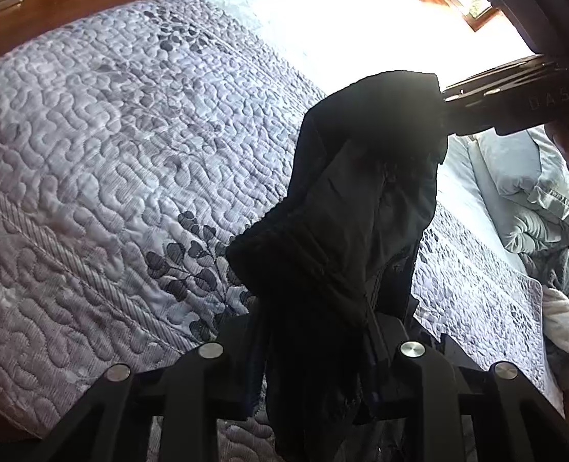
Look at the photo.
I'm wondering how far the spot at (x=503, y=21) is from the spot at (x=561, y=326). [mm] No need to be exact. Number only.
1846
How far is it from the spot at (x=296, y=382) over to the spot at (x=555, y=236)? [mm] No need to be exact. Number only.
1484
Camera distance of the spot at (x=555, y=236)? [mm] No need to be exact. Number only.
1003
